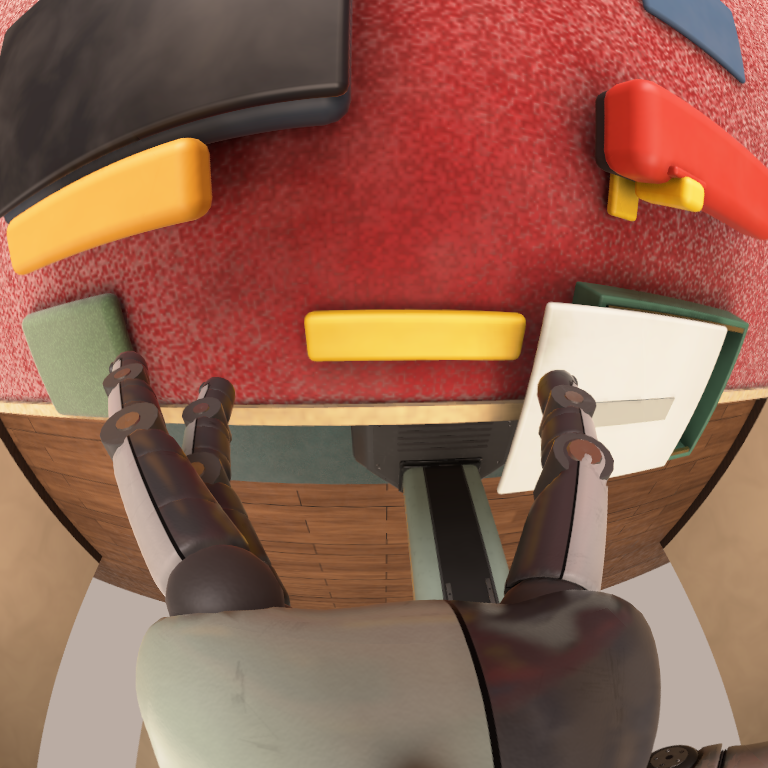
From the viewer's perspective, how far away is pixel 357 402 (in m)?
0.222

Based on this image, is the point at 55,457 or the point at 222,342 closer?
the point at 222,342

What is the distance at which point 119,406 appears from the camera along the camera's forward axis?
2.74 inches

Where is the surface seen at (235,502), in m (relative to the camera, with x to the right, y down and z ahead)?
(-0.040, 0.032, 0.078)

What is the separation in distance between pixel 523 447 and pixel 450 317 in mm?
93

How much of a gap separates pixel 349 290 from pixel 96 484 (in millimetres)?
2288

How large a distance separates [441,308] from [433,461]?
0.818 metres

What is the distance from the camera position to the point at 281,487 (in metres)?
1.402

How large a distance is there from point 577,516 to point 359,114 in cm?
18.8

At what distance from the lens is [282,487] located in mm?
1402

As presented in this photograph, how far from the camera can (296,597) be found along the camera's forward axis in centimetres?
212.0

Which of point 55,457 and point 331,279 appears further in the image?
point 55,457

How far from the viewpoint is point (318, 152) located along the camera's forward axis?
0.138 metres

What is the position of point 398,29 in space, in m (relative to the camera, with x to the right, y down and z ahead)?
(0.007, -0.183, 0.100)

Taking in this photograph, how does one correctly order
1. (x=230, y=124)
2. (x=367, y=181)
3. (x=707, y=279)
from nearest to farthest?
(x=230, y=124)
(x=367, y=181)
(x=707, y=279)

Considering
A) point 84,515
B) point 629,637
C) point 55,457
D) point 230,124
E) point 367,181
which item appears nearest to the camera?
point 629,637

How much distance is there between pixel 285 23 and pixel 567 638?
19.2cm

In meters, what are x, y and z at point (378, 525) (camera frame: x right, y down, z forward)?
(-0.028, 0.716, 1.572)

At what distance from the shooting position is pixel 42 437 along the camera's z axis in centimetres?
125.5

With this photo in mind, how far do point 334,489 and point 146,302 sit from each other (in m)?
1.346

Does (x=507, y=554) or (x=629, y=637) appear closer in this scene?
(x=629, y=637)

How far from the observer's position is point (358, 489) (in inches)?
55.71

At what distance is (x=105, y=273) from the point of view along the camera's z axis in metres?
0.159
